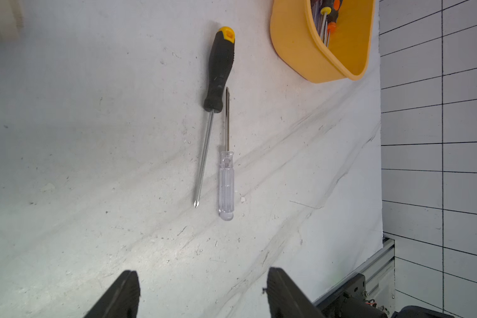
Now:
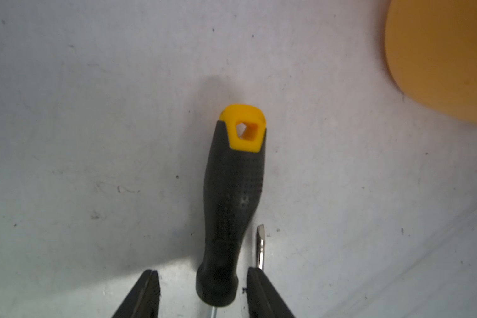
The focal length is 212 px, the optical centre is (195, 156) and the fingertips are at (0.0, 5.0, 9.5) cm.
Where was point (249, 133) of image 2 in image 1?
[229, 38]
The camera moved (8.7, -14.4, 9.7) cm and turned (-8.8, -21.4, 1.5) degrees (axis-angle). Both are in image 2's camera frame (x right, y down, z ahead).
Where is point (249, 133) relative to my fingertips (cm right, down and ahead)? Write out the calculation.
Match in image 1: (229, 38)
Lens distortion: small, but non-square pixels can throw off triangulation
Estimated depth ~ 8.2 cm
Right of the camera = (x - centre x) * depth / focal length = (249 - 195) * 8.2 / 212 = 2.1 cm
Down from the camera = (y - centre y) * depth / focal length = (133 - 156) * 8.2 / 212 = -0.9 cm
From the fingertips = (right, down, depth) - fingertips = (2.1, -0.9, 8.2) - (0.0, 5.0, 9.5) = (2.1, -5.9, -1.3) cm
Would the fingertips close on that exact spot? no
